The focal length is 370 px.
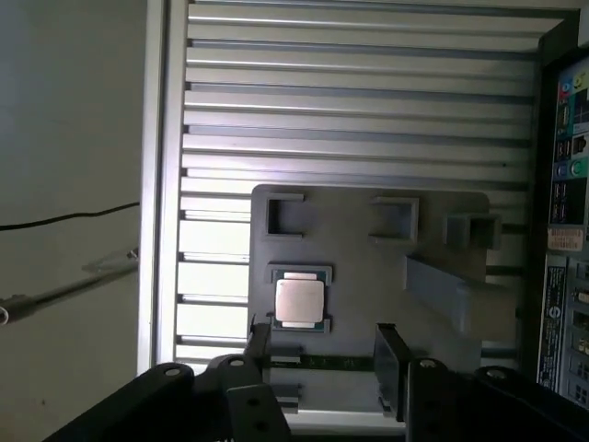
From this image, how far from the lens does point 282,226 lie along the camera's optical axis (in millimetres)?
332

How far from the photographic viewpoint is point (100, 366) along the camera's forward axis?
1.189 metres

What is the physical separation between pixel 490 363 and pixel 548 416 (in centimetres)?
29.7

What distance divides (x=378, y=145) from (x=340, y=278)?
12.7 cm

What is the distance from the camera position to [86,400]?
47.28 inches

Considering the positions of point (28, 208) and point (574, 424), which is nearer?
point (574, 424)

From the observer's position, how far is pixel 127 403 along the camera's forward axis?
0.088m

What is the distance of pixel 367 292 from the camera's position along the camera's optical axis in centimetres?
33.4

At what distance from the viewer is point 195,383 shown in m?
0.109

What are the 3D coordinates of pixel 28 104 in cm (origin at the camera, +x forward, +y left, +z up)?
(116.3, 86.4, 39.1)

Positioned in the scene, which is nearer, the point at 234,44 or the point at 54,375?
the point at 234,44

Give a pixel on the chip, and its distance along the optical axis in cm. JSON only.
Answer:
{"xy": [300, 300], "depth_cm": 31.9}

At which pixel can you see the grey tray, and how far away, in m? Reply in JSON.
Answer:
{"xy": [353, 276], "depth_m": 0.333}

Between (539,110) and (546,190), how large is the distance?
6.9 centimetres

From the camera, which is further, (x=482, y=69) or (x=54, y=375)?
(x=54, y=375)

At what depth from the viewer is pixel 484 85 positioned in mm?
331

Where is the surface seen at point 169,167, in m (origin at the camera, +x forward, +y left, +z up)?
(0.337, 0.117, 0.054)

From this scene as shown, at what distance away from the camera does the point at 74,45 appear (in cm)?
115.8

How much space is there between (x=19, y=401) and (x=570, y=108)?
1.617 meters
